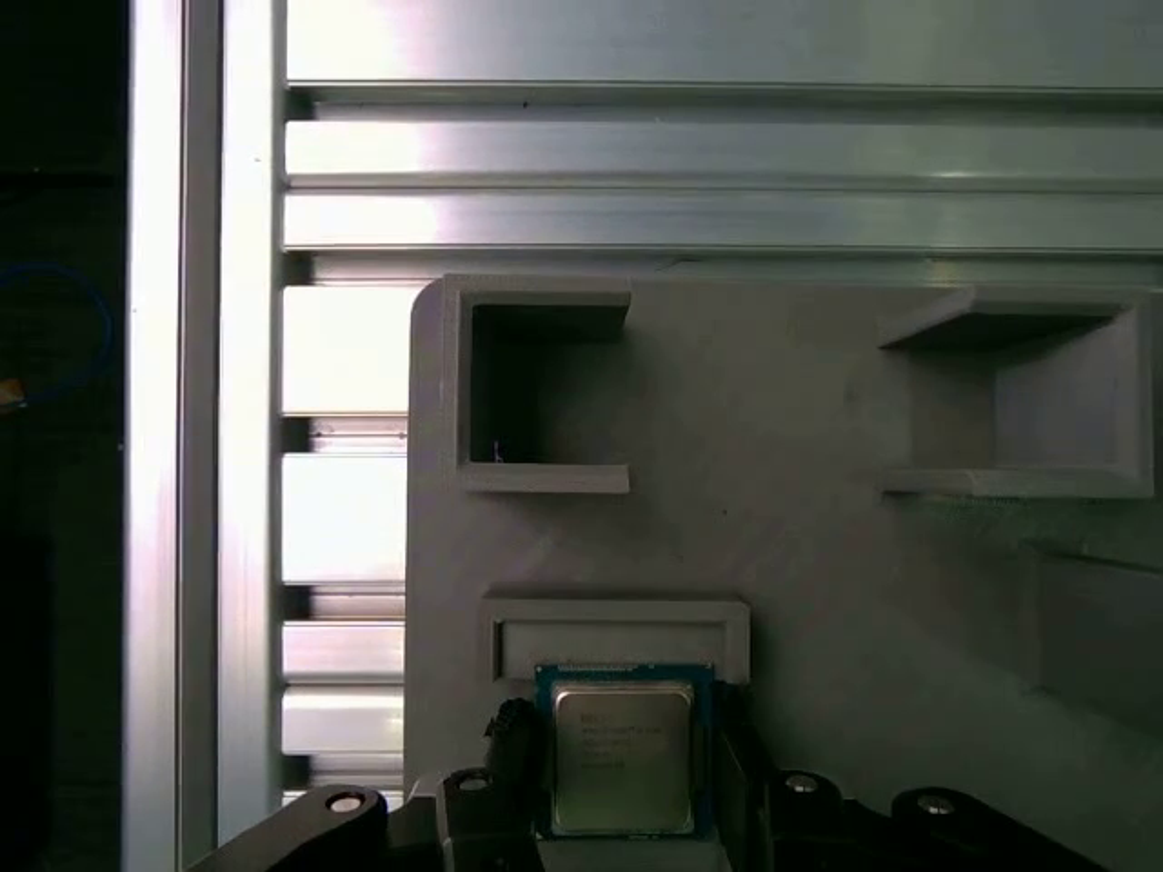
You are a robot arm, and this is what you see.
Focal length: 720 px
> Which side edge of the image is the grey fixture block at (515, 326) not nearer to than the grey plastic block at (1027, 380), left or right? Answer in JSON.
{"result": "right"}
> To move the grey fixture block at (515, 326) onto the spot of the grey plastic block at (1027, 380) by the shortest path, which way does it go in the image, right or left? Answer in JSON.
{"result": "right"}
